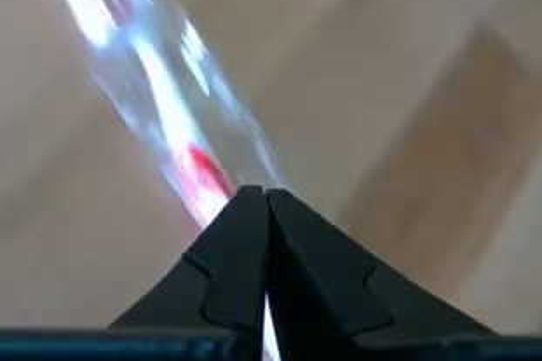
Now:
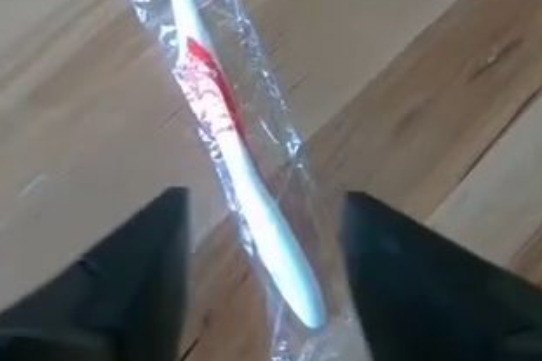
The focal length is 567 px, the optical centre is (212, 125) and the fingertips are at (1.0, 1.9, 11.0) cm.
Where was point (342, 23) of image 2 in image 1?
[333, 105]
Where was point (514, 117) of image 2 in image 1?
[508, 195]
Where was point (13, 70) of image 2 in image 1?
out of view
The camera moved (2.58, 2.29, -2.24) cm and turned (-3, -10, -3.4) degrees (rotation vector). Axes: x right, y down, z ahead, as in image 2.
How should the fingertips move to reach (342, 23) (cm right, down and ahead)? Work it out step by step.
Match in image 1: (333, 105)
Lens distortion: small
With the camera's turn undone = (333, 105) rotated by (3, 10, 3.4) degrees = (444, 84)
Disparity in x = 444 − 342 = 102 px
Pixels from centre = 444 − 212 = 232 px
Depth = (focal length × move right − pixels from centre × move ahead) / disparity = (567 × 2.58 − 232 × (-2.24)) / 102 = (1462.86 − (-519.68)) / 102 = 1982.54 / 102 = 19.4 cm
Right of the camera = (x − centre x) × depth / focal length = (342 − 212) × 19.4 / 567 = 4.4 cm
Down from the camera = (y − centre y) × depth / focal length = (23 − 125) × 19.4 / 567 = -3.5 cm
Offset = (right, down, depth) − fingertips = (4.4, -3.5, 19.4) − (1.0, 1.9, 11.0) = (3.4, -5.4, 8.4) cm
Between the fingers? no
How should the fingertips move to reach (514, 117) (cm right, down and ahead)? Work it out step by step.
Match in image 1: (508, 195)
Lens distortion: small
With the camera's turn undone = (508, 195) rotated by (3, 10, 3.4) degrees = (641, 194)
Disparity in x = 641 − 514 = 127 px
Pixels from centre = 641 − 212 = 429 px
Depth = (focal length × move right − pixels from centre × move ahead) / disparity = (567 × 2.58 − 429 × (-2.24)) / 127 = (1462.86 − (-960.96)) / 127 = 2423.82 / 127 = 19.1 cm
Right of the camera = (x − centre x) × depth / focal length = (514 − 212) × 19.1 / 567 = 10.2 cm
Down from the camera = (y − centre y) × depth / focal length = (117 − 125) × 19.1 / 567 = -0.3 cm
Offset = (right, down, depth) − fingertips = (10.2, -0.3, 19.1) − (1.0, 1.9, 11.0) = (9.2, -2.2, 8.1) cm
Between the fingers? no
